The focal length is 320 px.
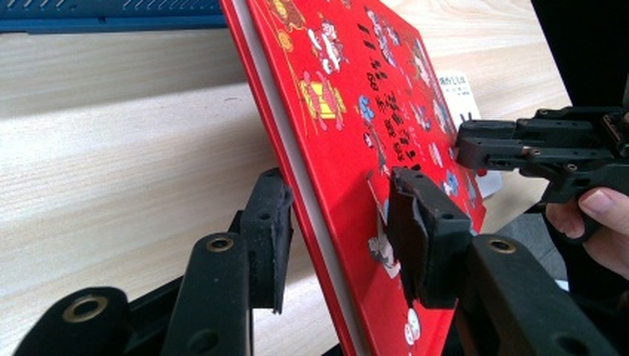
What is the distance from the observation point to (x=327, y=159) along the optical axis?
9.4 cm

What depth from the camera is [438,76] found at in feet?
1.069

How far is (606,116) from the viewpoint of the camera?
238mm

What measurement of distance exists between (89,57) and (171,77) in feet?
0.141

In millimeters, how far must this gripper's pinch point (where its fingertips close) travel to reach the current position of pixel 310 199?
27

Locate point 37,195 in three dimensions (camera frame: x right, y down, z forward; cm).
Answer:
(-13.6, 0.8, 15.7)

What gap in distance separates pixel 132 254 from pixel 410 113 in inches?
7.13

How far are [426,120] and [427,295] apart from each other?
0.174 meters

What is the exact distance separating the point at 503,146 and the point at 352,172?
0.589 ft

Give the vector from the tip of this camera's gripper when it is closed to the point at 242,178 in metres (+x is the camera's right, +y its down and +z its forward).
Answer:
(-0.056, -0.007, 0.096)

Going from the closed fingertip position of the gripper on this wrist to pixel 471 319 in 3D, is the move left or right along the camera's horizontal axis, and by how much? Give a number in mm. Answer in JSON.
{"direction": "right", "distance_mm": 24}

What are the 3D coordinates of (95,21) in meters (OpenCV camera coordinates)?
(-0.125, -0.090, 0.183)

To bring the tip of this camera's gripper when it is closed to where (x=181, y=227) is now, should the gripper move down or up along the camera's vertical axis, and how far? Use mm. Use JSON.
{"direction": "down", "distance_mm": 21}

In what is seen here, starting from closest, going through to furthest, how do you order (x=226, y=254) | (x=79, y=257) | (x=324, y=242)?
1. (x=226, y=254)
2. (x=324, y=242)
3. (x=79, y=257)

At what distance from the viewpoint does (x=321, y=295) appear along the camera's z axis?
0.220m

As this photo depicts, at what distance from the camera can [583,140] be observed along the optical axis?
0.235 m

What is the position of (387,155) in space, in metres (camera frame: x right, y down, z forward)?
(0.035, -0.011, 0.152)

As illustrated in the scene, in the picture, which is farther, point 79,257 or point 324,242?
point 79,257

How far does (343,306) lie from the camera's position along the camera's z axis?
3.40 inches

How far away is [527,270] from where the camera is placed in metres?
0.062

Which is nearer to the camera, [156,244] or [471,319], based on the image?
[471,319]

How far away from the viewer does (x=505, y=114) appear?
1.249 feet

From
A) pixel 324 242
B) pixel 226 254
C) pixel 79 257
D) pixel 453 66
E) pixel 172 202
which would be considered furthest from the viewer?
pixel 453 66

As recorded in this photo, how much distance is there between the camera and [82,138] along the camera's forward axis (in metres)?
0.171

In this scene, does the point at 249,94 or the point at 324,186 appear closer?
the point at 324,186

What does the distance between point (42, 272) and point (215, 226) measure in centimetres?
8.4

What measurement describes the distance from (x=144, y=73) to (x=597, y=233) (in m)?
0.325
